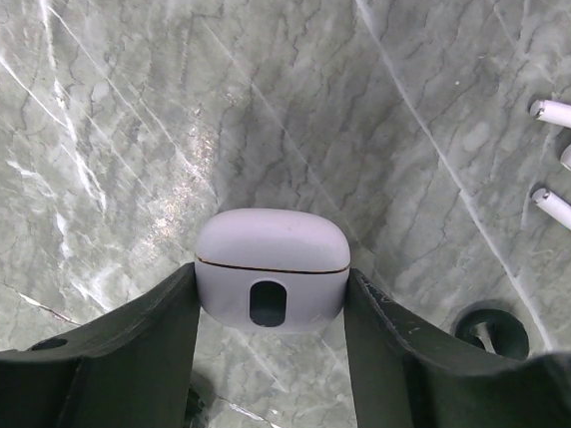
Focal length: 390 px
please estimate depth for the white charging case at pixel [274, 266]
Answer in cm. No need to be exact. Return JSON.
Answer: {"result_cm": 12}
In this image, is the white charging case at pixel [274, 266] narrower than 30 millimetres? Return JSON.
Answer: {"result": false}
